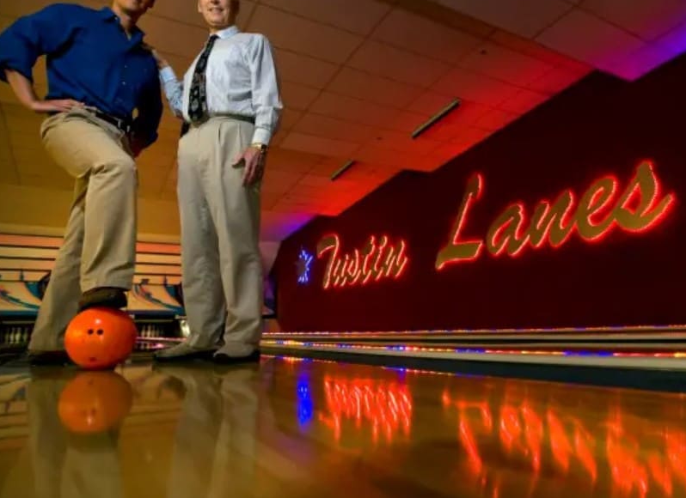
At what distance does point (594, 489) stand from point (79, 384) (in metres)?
1.13

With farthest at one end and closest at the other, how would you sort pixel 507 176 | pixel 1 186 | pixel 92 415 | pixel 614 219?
pixel 1 186, pixel 507 176, pixel 614 219, pixel 92 415

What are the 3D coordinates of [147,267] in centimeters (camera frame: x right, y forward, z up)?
(-434, 1055, -40)

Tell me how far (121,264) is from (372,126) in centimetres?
474

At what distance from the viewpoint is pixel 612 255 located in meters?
4.19

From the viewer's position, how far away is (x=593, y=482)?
1.32ft

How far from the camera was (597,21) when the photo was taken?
3.61 metres

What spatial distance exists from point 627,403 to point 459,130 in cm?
536

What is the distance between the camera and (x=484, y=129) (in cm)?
582

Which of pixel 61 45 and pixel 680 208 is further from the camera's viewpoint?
pixel 680 208

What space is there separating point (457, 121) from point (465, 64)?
116cm

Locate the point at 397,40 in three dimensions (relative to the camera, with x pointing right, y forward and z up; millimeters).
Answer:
(501, 4129, 1904)

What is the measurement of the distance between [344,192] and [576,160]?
4.70m

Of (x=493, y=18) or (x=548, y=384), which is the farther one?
(x=493, y=18)

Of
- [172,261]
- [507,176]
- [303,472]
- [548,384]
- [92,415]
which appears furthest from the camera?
[172,261]

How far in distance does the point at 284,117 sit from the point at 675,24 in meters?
3.92

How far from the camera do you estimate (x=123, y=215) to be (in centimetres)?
150

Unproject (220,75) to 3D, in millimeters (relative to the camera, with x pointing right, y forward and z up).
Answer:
(-479, 1815, 681)

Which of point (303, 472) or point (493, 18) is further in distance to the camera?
point (493, 18)

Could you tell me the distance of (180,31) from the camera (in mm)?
3972

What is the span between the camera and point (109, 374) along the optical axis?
135 centimetres

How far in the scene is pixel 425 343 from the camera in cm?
362

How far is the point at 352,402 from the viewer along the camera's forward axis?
875 millimetres
